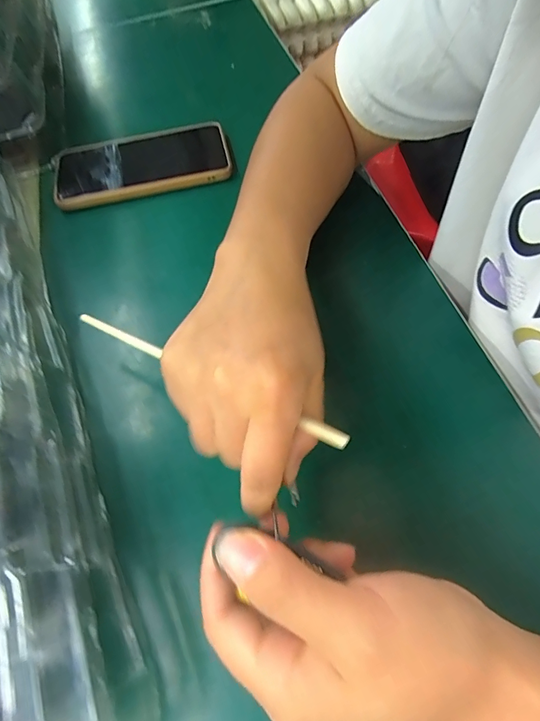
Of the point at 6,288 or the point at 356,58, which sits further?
the point at 356,58

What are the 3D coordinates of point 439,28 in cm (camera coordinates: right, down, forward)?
(9.4, -18.4, 22.9)

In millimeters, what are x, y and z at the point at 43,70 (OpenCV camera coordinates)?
(-243, -309, 422)

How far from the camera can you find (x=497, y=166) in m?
0.26

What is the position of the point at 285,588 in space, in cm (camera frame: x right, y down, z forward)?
(0.5, 7.2, 12.2)

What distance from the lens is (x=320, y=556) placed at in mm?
170

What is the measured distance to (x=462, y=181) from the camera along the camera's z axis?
0.27 meters

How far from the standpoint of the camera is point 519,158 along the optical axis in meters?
0.22

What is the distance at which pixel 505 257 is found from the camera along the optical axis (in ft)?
0.78

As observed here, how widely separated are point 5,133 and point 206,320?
0.32m

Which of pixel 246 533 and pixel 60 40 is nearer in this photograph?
pixel 246 533

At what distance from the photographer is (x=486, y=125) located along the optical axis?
0.24m

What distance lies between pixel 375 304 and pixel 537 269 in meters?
0.16

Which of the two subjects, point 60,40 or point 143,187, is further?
point 60,40

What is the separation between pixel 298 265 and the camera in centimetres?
20.3

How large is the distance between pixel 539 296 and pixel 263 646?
0.730ft

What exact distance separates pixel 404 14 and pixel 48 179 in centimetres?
33.7

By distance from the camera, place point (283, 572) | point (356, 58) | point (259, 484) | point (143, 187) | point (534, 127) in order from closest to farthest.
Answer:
1. point (283, 572)
2. point (259, 484)
3. point (534, 127)
4. point (356, 58)
5. point (143, 187)

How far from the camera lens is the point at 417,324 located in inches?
14.60

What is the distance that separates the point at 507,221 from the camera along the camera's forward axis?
9.15 inches

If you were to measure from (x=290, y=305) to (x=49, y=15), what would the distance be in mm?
712

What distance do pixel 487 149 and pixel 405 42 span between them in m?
0.08

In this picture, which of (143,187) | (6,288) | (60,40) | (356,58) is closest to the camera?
(6,288)
